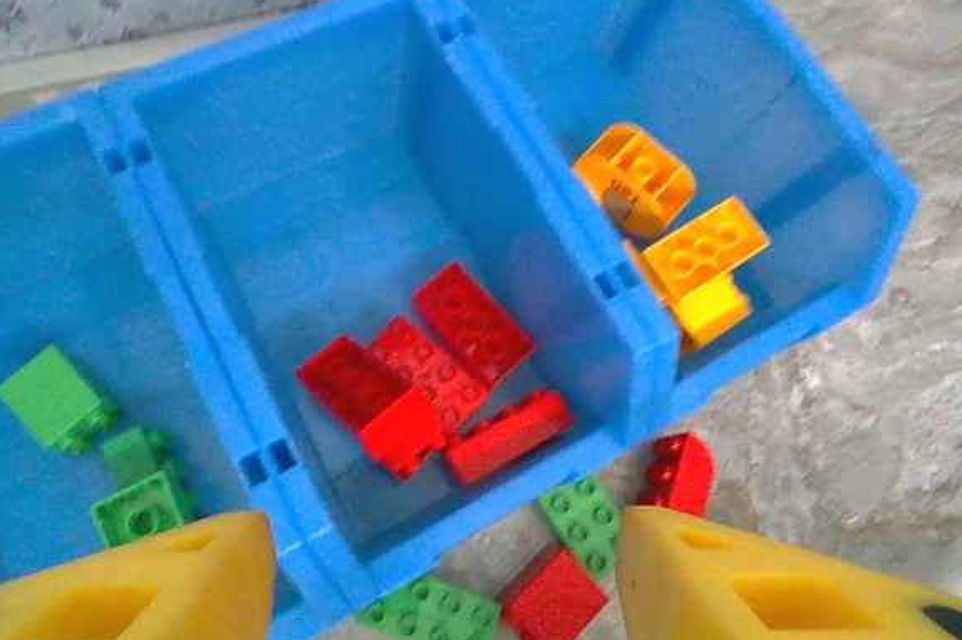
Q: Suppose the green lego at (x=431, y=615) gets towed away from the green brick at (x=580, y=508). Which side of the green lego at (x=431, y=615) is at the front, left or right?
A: left
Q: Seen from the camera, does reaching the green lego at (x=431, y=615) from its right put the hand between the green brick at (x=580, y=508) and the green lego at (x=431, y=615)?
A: yes
